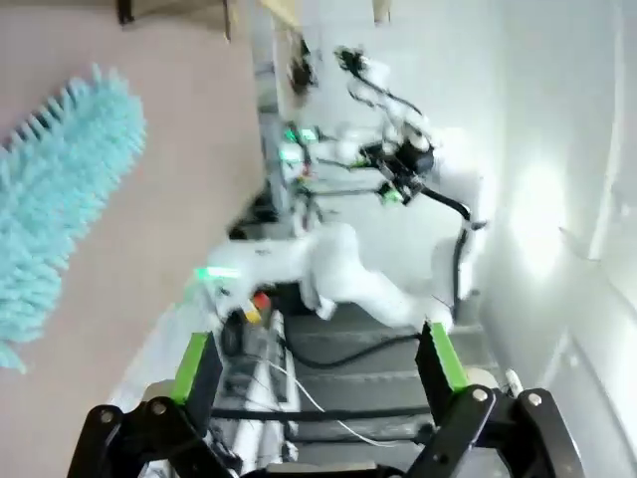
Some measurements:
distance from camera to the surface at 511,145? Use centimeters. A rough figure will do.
301 cm from the camera.
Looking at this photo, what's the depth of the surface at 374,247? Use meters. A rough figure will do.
Depth: 3.94 m.
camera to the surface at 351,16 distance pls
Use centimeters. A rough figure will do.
I'd estimate 289 cm.
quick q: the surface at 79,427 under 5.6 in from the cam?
no
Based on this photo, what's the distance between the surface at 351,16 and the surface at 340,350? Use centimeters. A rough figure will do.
Around 324 cm.
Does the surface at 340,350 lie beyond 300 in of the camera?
no
